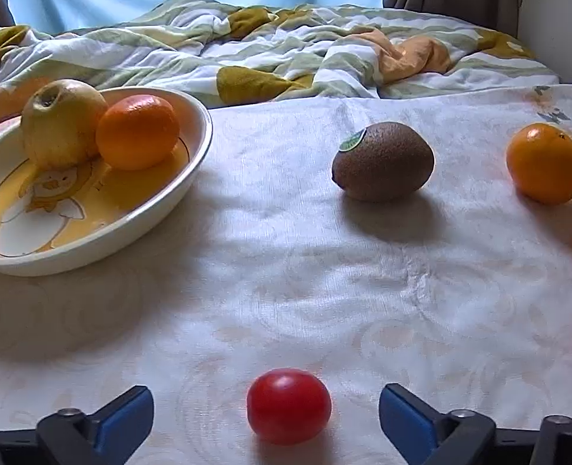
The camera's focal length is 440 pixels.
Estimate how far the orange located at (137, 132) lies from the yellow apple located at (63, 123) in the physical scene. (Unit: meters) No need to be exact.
I'd say 0.06 meters.
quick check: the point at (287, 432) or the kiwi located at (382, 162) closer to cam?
The point at (287, 432) is closer to the camera.
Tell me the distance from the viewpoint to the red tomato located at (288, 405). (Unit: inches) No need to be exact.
6 inches from the camera.
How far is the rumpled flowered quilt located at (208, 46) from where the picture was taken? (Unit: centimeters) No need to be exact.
Estimated at 99 centimeters.
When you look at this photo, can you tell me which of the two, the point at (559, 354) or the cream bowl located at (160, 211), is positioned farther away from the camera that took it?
The cream bowl located at (160, 211) is more distant.
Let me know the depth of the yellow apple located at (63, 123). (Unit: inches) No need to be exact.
Around 10 inches.
